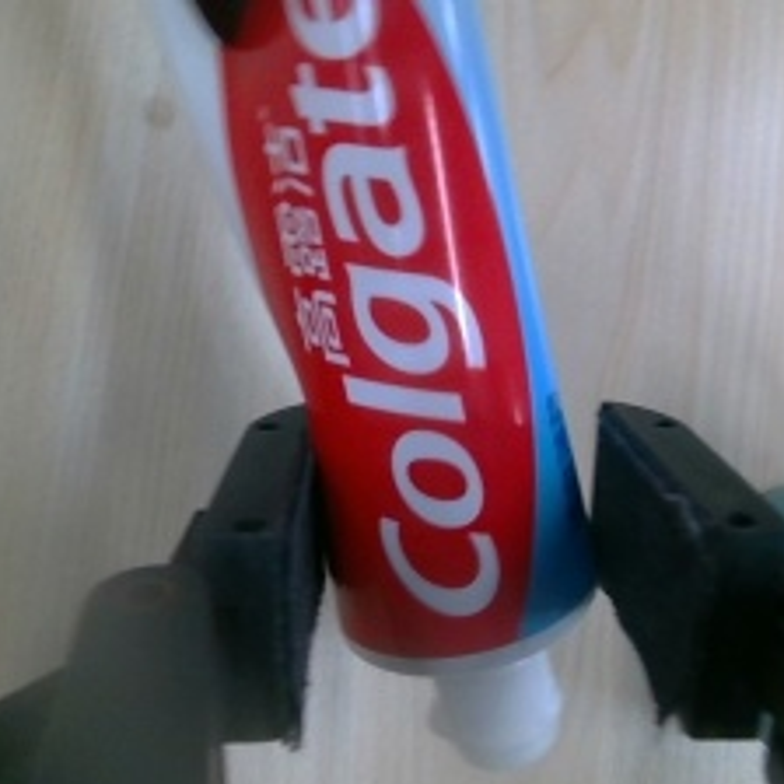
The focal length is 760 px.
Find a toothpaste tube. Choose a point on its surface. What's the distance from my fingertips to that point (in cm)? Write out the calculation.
Where the fingertips would meet: pixel (451, 463), depth ≈ 11.2 cm
Toothpaste tube: pixel (337, 96), depth ≈ 6.6 cm
Forward = object depth − fingertip depth = 6.6 − 11.2 = -4.6 cm
Right of the fingertips ≈ -1.3 cm
Down from the fingertips ≈ -3.5 cm
Straight-line distance = √(forward² + right² + down²) = √((-4.6)² + (-1.3)² + (-3.5)²) = 5.9 cm
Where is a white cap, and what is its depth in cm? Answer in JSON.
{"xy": [498, 705], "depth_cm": 8.6}
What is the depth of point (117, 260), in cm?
14.0
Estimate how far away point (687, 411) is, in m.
0.197
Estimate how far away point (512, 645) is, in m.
0.082
